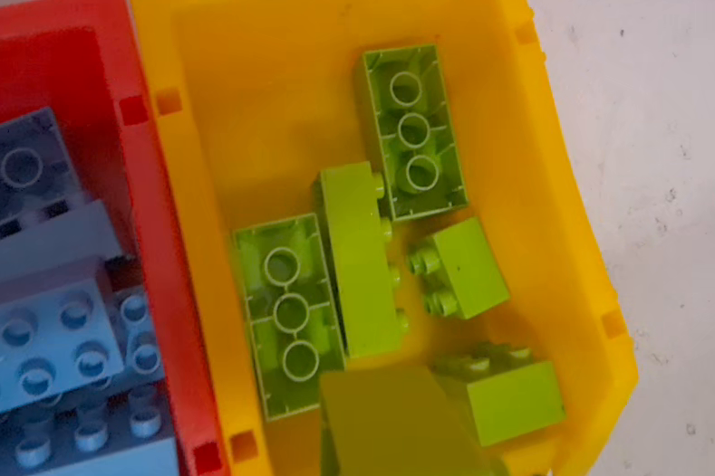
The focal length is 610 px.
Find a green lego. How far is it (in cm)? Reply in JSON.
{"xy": [401, 95], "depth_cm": 24.5}
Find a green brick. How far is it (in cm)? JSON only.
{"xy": [456, 269], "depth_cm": 22.3}
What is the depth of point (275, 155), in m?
0.247
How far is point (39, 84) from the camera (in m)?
0.195
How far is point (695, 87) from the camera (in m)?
0.296
